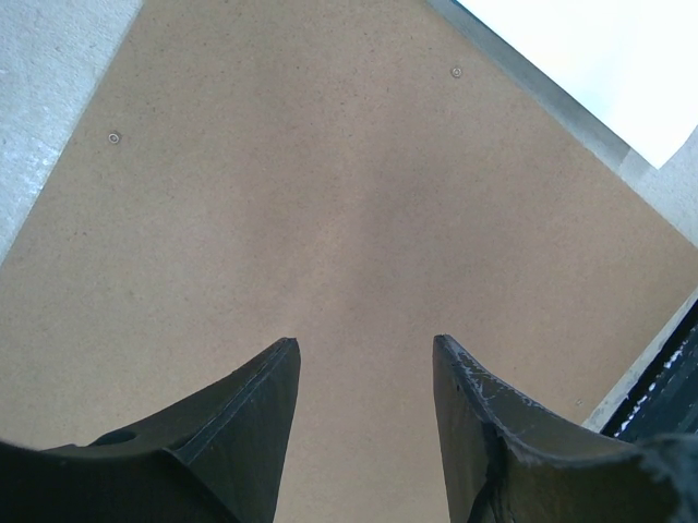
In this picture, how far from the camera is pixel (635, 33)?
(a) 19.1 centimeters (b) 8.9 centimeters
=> (a) 19.1 centimeters
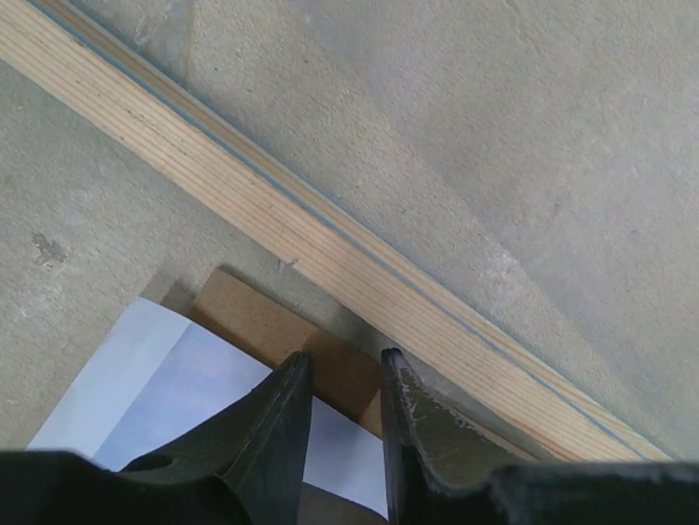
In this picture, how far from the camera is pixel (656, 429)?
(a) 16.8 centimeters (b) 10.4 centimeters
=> (a) 16.8 centimeters
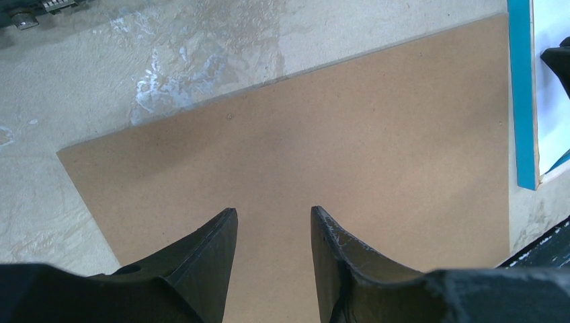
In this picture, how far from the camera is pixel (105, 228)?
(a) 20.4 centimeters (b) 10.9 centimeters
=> (a) 20.4 centimeters
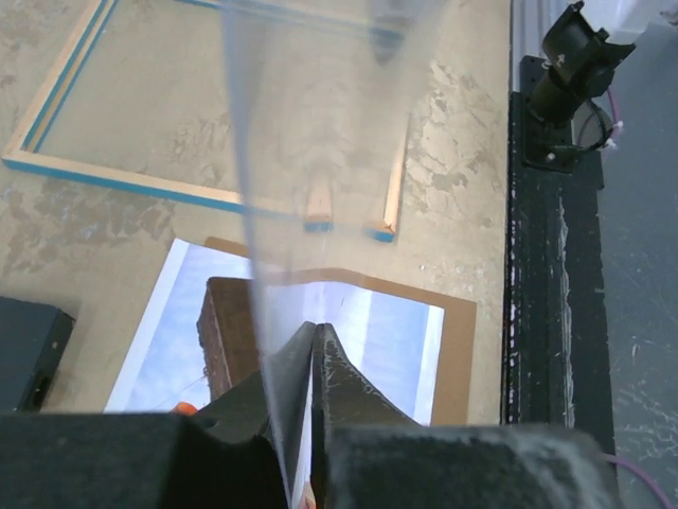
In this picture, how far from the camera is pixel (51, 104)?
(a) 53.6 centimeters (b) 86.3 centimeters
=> (a) 53.6 centimeters
